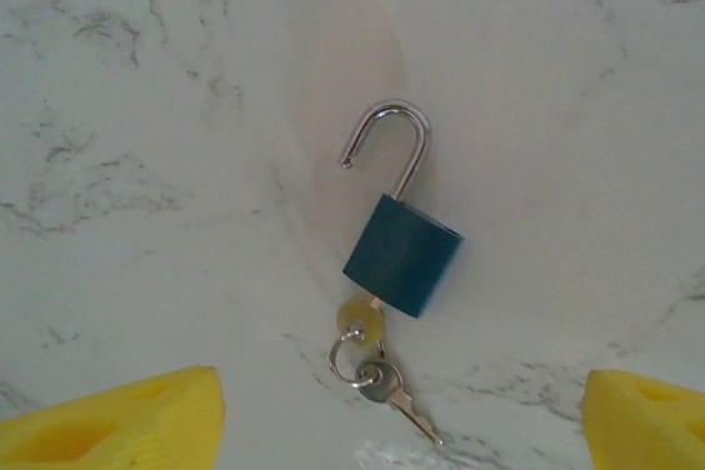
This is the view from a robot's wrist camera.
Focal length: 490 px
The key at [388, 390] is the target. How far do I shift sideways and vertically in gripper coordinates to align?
Left by 0.4 centimetres, then down by 3.4 centimetres
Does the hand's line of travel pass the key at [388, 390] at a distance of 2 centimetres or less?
No
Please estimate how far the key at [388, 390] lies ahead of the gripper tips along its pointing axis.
3.5 centimetres
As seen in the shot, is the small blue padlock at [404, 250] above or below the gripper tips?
Above
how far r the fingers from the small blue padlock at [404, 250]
4.1 centimetres
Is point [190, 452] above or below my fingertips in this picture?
Below
